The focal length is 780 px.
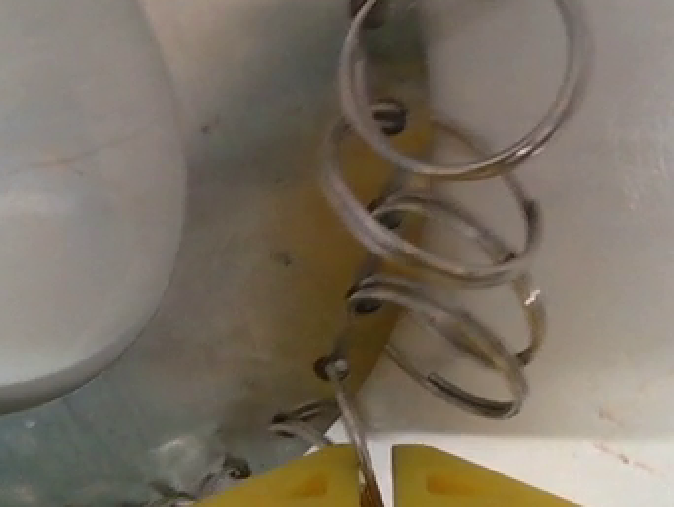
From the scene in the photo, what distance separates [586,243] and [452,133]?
2.0 cm

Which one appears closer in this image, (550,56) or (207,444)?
(550,56)

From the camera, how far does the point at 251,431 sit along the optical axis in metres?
0.11

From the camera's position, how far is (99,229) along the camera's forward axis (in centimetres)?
9.5

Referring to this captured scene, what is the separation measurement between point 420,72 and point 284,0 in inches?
0.61

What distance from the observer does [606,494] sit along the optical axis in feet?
0.34

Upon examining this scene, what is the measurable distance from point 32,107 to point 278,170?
0.03 m

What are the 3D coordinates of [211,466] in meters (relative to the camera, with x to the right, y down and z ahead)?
(-0.017, 0.030, 0.112)

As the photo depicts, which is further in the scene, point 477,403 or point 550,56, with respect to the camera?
point 477,403

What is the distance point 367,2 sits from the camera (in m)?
0.07

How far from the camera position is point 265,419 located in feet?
0.35

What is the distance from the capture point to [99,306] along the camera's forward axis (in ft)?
0.33

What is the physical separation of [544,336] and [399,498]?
28mm

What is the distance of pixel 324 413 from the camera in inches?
4.12

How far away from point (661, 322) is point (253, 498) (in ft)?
0.16

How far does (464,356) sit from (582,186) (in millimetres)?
27

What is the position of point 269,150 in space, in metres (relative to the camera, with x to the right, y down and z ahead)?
(-0.007, -0.011, 0.086)

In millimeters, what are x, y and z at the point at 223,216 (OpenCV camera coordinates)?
(-13, -4, 91)

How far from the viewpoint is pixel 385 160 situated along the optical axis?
0.277ft

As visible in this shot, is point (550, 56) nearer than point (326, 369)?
Yes

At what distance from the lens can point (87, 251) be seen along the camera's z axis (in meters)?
0.10
